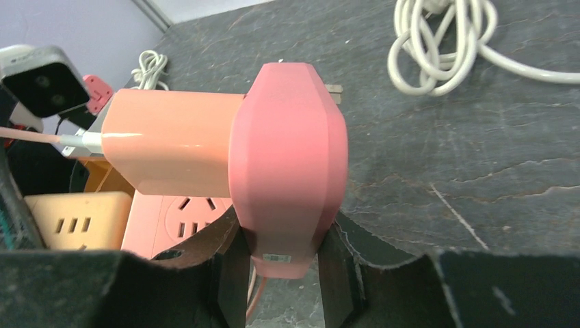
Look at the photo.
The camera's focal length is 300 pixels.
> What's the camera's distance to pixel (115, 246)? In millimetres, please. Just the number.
145
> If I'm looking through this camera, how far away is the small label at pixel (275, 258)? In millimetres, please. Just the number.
127
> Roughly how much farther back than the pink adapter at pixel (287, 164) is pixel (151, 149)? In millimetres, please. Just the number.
31
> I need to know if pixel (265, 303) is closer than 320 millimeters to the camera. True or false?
true
